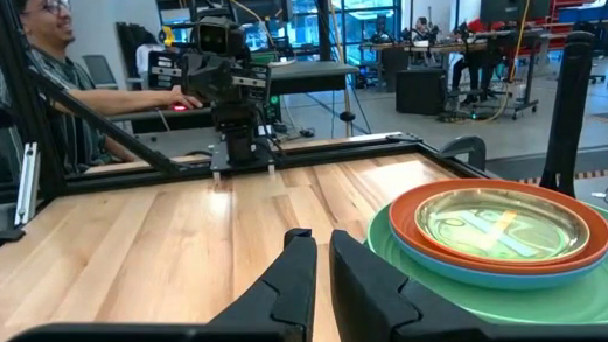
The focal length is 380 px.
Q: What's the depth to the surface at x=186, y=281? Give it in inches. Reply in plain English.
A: The surface at x=186, y=281 sits 16.3 inches from the camera.
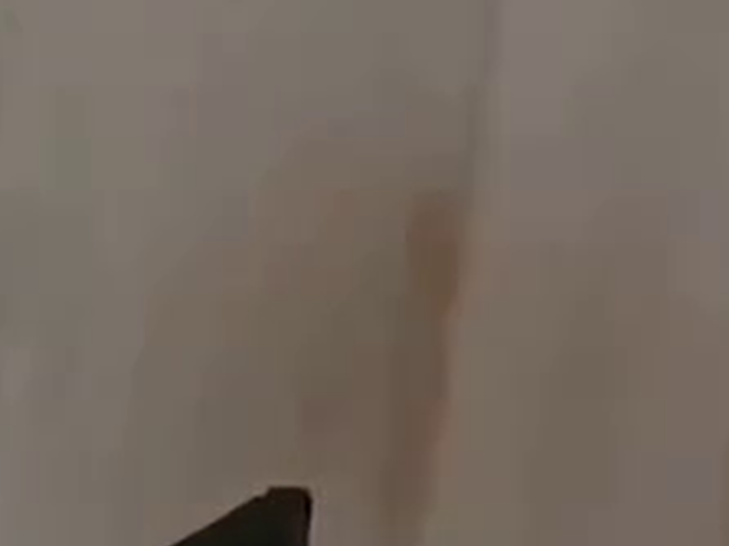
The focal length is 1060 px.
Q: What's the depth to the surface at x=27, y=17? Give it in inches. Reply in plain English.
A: The surface at x=27, y=17 sits 6.0 inches from the camera.
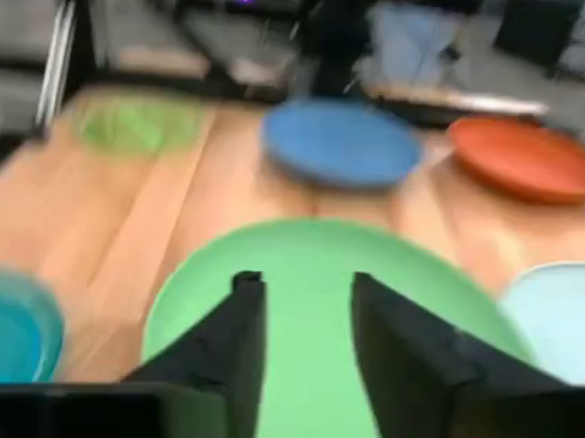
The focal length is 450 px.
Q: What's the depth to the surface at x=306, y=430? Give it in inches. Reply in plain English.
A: The surface at x=306, y=430 sits 10.8 inches from the camera.
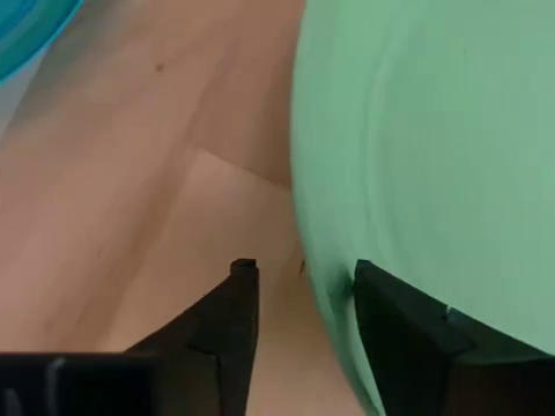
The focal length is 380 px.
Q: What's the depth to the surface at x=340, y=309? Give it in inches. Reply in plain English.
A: The surface at x=340, y=309 sits 4.1 inches from the camera.
